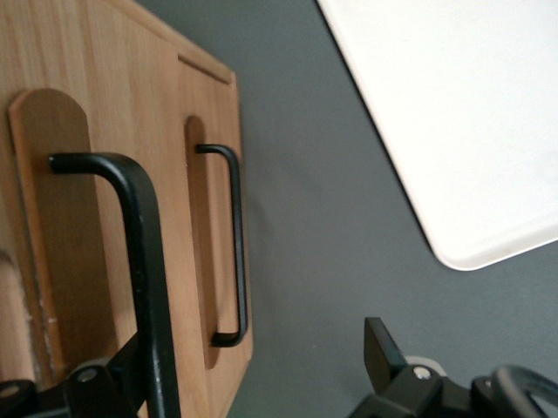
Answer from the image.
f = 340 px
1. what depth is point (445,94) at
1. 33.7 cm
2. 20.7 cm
1.
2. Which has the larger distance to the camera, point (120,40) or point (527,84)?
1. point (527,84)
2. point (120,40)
1.
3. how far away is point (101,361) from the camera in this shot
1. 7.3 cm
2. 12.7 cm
2.
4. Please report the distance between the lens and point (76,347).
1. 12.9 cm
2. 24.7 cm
1.
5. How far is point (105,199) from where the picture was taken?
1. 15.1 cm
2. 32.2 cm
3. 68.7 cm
1.
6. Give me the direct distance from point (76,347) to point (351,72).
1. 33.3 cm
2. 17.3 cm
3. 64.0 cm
1.
